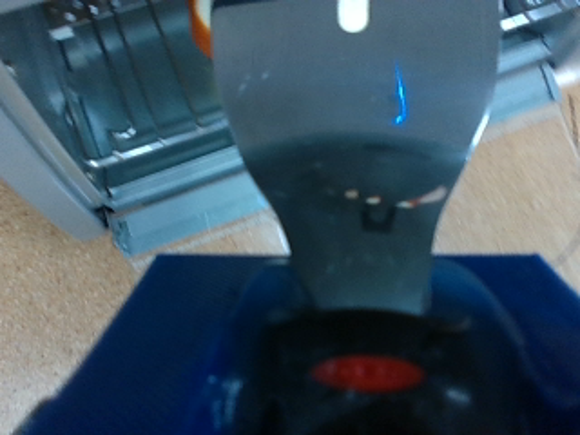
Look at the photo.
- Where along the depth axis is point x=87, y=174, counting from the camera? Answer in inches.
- 10.3 in.
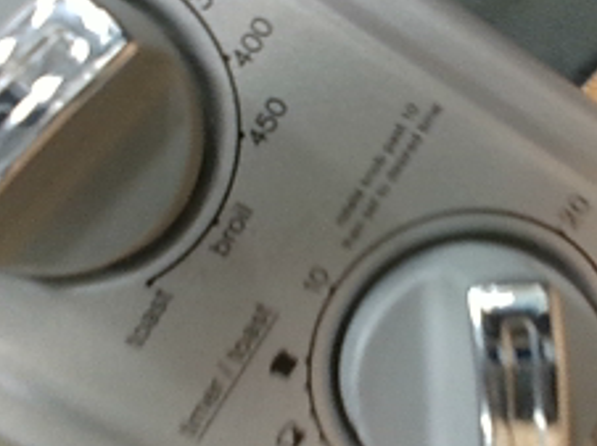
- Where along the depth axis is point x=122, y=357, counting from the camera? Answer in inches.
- 4.1 in.
